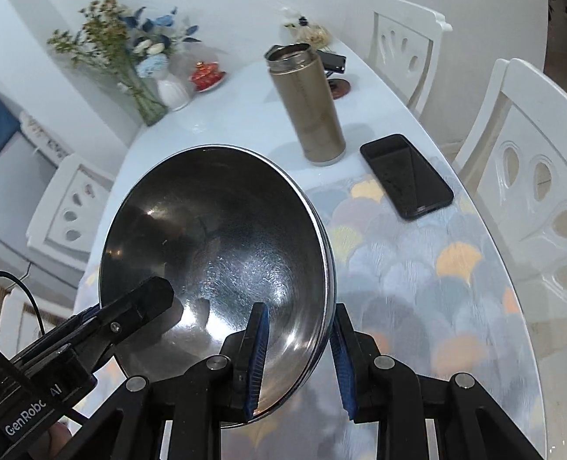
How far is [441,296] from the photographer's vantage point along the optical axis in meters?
0.24

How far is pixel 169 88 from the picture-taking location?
71.8 centimetres

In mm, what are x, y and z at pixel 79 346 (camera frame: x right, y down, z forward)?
(-79, 43, 74)

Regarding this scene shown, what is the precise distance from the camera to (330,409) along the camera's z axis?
222 mm

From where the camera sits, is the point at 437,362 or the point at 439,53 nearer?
the point at 437,362

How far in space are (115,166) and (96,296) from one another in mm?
567

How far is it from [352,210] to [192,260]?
0.23 metres

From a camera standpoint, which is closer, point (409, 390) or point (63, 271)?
point (409, 390)

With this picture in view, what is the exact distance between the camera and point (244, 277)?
5.92 inches

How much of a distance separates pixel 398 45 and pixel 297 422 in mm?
740

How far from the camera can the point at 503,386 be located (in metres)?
0.16

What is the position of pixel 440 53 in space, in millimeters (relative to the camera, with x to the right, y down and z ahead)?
(275, -321, 345)

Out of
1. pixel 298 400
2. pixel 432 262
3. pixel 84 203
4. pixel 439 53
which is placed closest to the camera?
pixel 298 400

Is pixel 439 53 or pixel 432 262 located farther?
pixel 439 53

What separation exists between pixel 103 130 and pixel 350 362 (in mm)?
966

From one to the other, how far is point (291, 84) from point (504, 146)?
300 mm

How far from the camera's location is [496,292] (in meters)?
0.21

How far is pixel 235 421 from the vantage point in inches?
2.49

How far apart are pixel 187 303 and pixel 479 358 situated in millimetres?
264

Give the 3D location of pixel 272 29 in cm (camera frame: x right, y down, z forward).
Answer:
(-4.0, -64.6, 69.2)

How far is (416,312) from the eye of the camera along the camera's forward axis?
24.2 cm

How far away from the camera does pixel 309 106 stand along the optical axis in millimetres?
323

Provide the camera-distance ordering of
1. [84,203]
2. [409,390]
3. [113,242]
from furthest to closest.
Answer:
[84,203] → [113,242] → [409,390]
